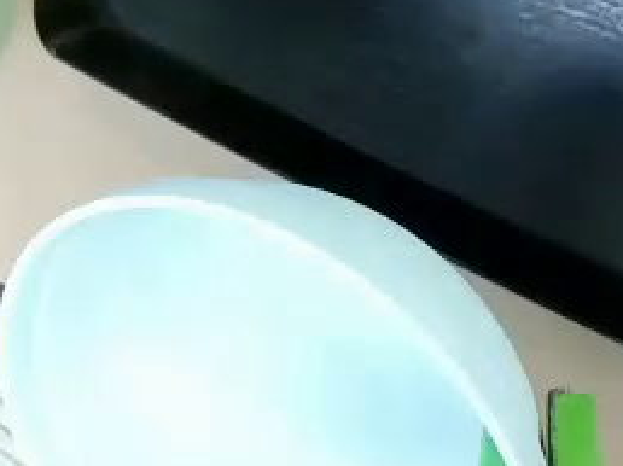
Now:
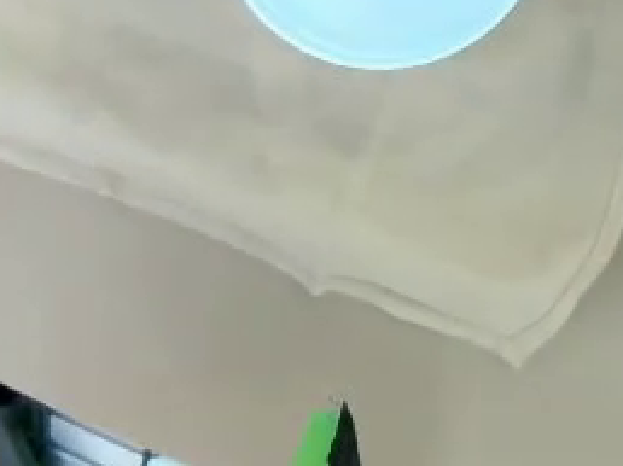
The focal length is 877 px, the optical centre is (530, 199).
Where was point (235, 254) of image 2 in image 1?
hidden
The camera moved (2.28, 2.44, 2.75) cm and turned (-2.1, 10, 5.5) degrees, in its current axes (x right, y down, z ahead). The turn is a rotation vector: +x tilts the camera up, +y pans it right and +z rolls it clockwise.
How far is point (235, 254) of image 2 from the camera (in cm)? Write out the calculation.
Same point in image 1: hidden, so can't triangulate
Depth by eye ≈ 37.3 cm
